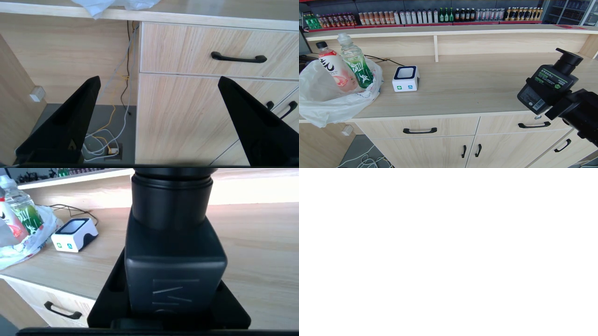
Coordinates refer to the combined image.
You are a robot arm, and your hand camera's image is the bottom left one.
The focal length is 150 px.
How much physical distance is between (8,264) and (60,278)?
22.3 cm

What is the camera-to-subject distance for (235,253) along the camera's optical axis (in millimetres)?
349

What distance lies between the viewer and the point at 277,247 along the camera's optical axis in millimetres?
346

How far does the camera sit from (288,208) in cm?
46.8

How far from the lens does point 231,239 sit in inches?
15.60

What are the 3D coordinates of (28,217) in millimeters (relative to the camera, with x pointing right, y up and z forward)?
(-414, 118, 514)

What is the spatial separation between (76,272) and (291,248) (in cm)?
50.8

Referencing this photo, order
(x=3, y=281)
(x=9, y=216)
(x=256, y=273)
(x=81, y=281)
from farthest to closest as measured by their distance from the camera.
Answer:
1. (x=9, y=216)
2. (x=3, y=281)
3. (x=81, y=281)
4. (x=256, y=273)

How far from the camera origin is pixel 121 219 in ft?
2.08

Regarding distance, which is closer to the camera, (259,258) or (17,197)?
(259,258)

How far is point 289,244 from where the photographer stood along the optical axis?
0.35m

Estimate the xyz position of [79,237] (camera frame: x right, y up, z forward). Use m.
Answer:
(-0.216, 0.048, 0.466)

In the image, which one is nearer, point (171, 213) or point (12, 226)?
point (171, 213)

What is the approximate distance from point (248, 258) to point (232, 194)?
30.6cm

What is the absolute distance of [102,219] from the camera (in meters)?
0.67

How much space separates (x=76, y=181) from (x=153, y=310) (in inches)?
27.39

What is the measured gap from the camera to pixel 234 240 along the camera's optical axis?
392mm
